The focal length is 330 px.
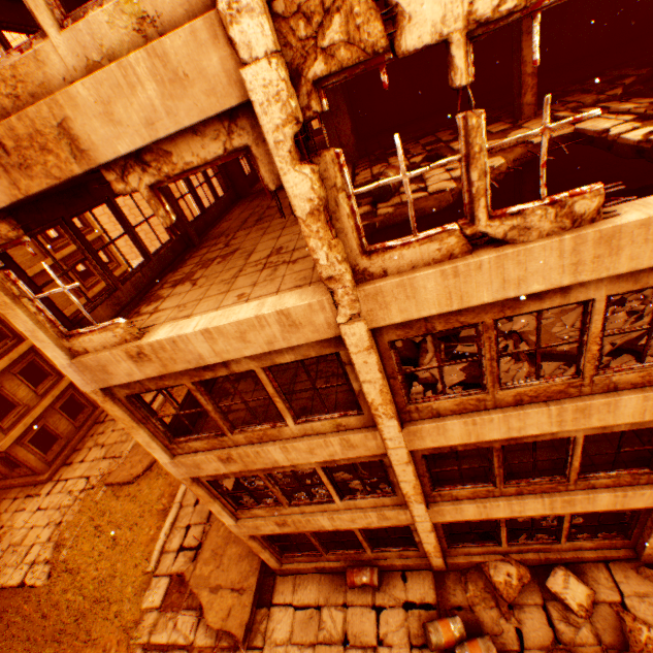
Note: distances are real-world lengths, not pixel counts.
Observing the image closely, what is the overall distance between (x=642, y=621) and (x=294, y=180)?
11626 millimetres

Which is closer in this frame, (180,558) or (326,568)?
(326,568)

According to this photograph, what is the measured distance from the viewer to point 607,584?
8035 millimetres

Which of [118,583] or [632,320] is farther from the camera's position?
[118,583]

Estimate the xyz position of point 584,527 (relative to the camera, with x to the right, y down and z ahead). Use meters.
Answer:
(6.90, 5.39, 8.84)

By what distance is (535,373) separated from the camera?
17.3 ft

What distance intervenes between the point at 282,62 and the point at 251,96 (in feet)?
1.34

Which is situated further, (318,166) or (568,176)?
(568,176)

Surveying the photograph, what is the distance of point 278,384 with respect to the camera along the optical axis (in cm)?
584

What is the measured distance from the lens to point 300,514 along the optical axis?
8.46m

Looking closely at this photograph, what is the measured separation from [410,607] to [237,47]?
12205 millimetres

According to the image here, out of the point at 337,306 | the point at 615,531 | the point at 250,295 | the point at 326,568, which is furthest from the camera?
the point at 326,568

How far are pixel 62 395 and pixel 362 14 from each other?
25766 mm

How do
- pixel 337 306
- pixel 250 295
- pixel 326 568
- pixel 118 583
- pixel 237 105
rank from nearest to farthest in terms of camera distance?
pixel 237 105, pixel 337 306, pixel 250 295, pixel 326 568, pixel 118 583

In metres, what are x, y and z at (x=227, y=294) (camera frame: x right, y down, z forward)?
(-1.77, -0.57, 5.88)

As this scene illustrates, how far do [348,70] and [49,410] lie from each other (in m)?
25.1

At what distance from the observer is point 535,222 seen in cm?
379

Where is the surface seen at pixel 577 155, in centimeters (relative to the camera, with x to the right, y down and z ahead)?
(1032, -706, 1365)

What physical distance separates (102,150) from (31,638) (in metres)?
18.6

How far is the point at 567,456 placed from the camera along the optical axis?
6.39 m

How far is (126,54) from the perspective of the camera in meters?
3.18

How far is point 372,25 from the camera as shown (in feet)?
9.66

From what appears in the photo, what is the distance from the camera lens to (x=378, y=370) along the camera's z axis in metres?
5.09
